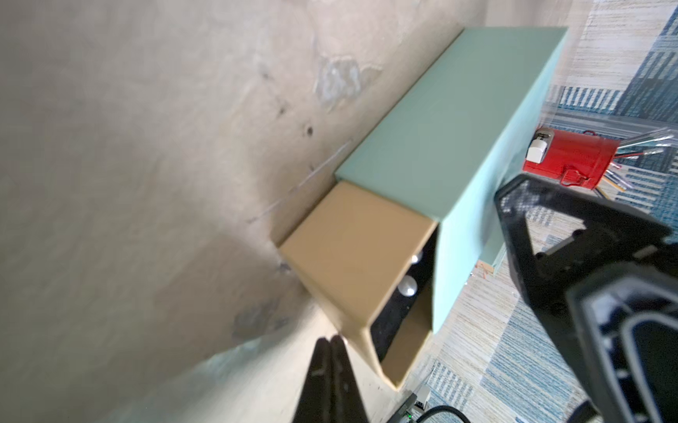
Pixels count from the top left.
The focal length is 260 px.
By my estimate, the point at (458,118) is 8.1 centimeters from the camera.
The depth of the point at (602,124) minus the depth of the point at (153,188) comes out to 61.3 centimeters.
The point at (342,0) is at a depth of 5.7 centimeters.
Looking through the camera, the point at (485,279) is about 70.7 centimeters away.
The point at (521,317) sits 65.1 centimeters from the camera.
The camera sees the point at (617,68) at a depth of 54.8 centimeters.
